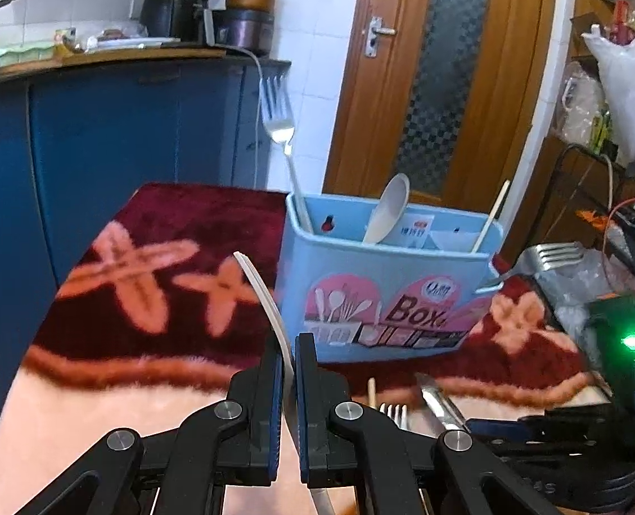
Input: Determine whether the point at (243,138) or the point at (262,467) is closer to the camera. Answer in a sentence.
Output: Of the point at (243,138) and the point at (262,467), the shallower in depth is the point at (262,467).
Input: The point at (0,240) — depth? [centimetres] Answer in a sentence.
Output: The point at (0,240) lies at roughly 42.3 centimeters from the camera.
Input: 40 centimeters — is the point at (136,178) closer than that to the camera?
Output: Nope
